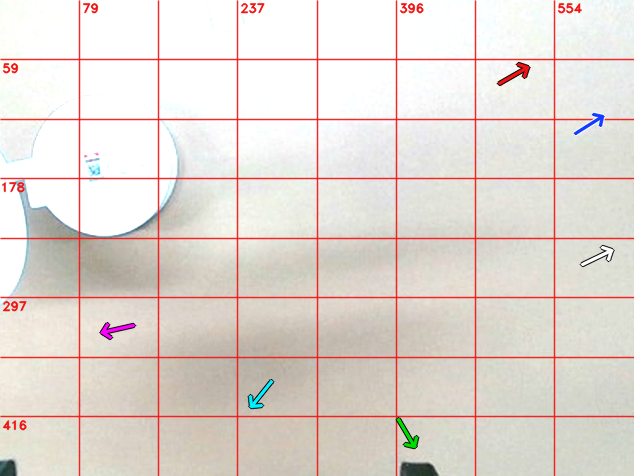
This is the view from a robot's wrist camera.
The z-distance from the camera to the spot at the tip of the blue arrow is 58 centimetres.
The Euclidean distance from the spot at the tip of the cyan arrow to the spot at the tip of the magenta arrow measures 16 centimetres.
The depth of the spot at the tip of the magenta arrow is 59 centimetres.
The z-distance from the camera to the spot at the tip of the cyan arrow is 61 centimetres.
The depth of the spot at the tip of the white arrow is 60 centimetres.
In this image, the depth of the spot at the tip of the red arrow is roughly 57 centimetres.
